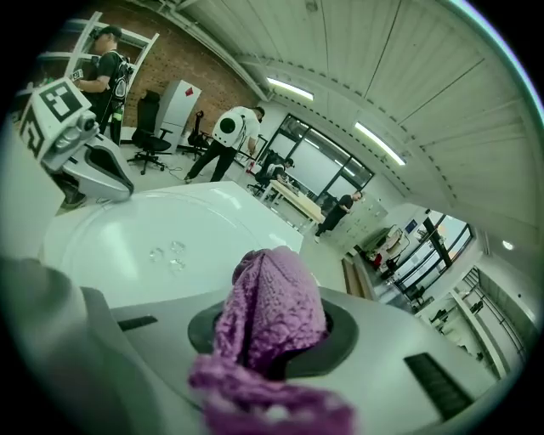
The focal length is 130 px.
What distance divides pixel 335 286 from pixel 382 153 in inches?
139.24

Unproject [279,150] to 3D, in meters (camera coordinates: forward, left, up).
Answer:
(4.267, -0.142, 2.421)

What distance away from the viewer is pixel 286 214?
357.5cm

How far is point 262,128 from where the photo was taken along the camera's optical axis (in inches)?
160.71

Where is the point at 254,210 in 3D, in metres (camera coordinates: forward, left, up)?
(0.359, 0.058, 0.023)

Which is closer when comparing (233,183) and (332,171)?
(233,183)

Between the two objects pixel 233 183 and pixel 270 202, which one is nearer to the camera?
pixel 233 183

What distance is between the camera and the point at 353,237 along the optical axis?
3.480m

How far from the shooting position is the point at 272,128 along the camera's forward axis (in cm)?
396.6

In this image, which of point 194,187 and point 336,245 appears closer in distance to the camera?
point 194,187

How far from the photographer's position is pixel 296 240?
0.360m

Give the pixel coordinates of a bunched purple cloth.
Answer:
(273, 305)

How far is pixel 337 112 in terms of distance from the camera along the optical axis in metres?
2.493

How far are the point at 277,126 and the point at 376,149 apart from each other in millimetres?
3231

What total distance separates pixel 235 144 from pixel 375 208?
12.198 feet

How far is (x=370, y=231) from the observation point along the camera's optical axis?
10.666 feet

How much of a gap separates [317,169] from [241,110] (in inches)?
129.27

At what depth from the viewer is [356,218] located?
130.39 inches
